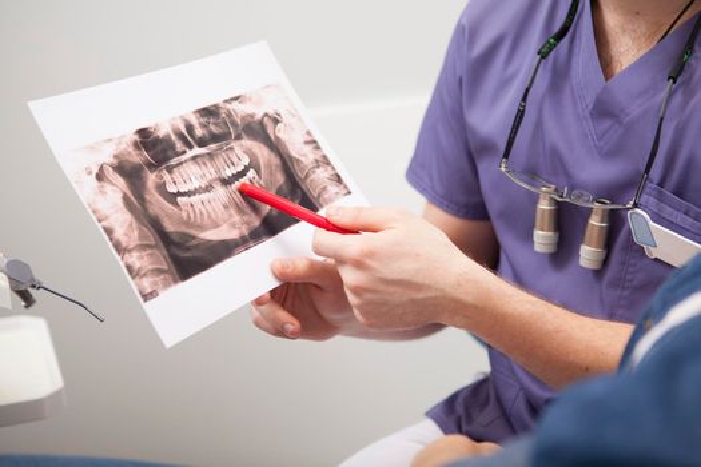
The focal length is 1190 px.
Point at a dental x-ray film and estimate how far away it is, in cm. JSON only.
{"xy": [192, 179], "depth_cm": 102.0}
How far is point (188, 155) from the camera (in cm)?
102.6
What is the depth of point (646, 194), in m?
1.008
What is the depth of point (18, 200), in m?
1.356
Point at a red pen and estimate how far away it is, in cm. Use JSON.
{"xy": [290, 207], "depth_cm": 99.7}
